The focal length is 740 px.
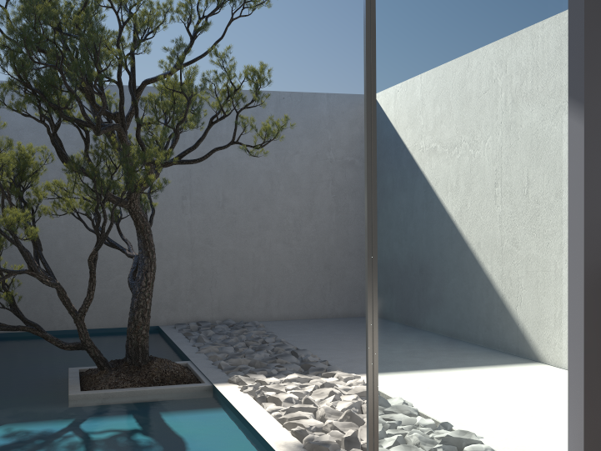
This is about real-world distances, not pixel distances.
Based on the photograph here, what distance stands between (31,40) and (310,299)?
552 cm

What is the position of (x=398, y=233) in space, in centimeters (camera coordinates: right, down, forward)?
(38, 3, 292)

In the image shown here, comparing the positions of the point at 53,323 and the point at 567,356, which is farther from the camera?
the point at 53,323

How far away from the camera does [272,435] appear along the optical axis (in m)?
3.95

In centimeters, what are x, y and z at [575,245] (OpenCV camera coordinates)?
(113, 8, 309)

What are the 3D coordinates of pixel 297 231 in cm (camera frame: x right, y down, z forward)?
(-3, 7, 894)

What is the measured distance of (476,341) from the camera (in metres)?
3.03

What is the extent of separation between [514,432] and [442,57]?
5.13 ft

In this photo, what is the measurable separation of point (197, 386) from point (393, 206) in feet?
9.33

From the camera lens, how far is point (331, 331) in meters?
7.92

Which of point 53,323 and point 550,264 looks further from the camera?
point 53,323

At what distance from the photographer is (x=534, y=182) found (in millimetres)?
3110

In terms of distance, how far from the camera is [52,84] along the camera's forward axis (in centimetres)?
452

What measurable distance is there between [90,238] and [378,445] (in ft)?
19.7

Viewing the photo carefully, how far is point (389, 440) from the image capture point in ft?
9.54

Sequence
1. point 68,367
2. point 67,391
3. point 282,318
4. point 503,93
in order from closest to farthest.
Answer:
point 503,93, point 67,391, point 68,367, point 282,318

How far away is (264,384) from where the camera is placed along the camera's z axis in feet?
17.1

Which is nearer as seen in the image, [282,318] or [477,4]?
[477,4]

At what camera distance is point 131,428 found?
4249mm

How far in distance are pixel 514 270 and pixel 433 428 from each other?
73 cm

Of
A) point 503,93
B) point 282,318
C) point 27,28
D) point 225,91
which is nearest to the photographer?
point 503,93

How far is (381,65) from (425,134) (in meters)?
0.32

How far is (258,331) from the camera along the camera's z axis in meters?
7.68
